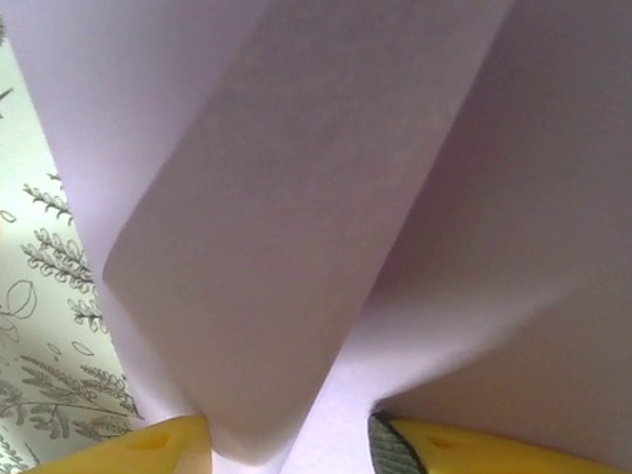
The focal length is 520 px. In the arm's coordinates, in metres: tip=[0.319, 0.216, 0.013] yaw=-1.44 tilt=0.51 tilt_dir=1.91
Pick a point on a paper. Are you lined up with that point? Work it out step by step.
Paper: pixel (308, 185)
Where the gripper would land: (315, 418)
Offset right in the picture: about 0.000 m
Offset up in the picture: about 0.048 m
Picture right, in the arm's axes = (cos(yaw), sin(yaw)) = (cos(-1.44), sin(-1.44)) = (0.130, -0.991)
Picture up, in the arm's axes = (-sin(yaw), cos(yaw)) = (0.991, 0.130)
Move = offset right * picture right + offset up * picture up = 0.000 * (0.130, -0.991) + 0.048 * (0.991, 0.130) = (0.048, 0.006) m
Target = tip + move = (0.319, 0.216) + (0.048, 0.006) = (0.367, 0.222) m
Distance to move = sqrt(0.048^2 + 0.006^2) = 0.048 m
Lined up (within 0.02 m)? 0.048 >= 0.02, so no
